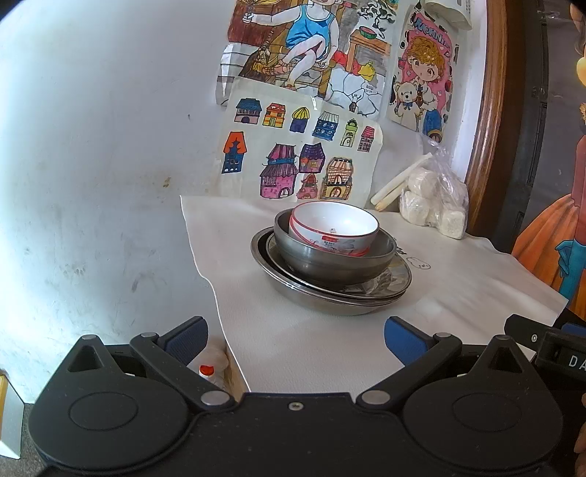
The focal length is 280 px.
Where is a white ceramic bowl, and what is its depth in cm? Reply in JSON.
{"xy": [330, 236], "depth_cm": 23.4}
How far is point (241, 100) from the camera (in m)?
0.426
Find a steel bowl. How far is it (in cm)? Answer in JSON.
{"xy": [316, 265], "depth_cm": 23.3}
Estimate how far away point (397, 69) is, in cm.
52.1
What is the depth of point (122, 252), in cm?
44.9
